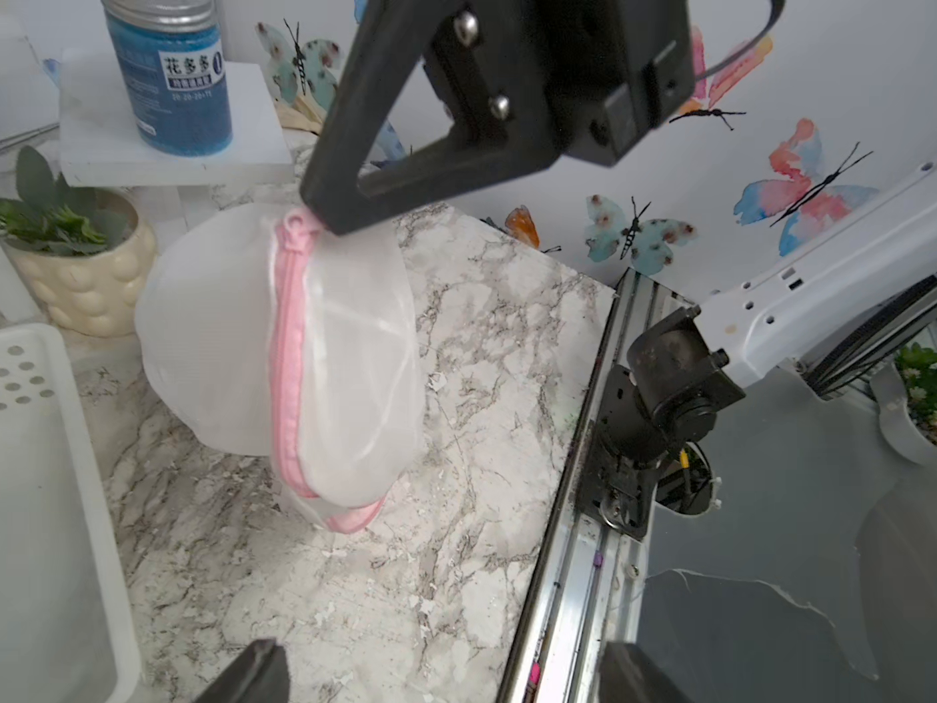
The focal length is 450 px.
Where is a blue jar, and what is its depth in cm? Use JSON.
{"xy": [165, 35], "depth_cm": 26.8}
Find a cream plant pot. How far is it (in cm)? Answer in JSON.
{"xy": [85, 287], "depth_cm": 34.8}
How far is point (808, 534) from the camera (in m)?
0.48
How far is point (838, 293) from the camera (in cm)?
30.4
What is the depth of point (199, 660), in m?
0.30
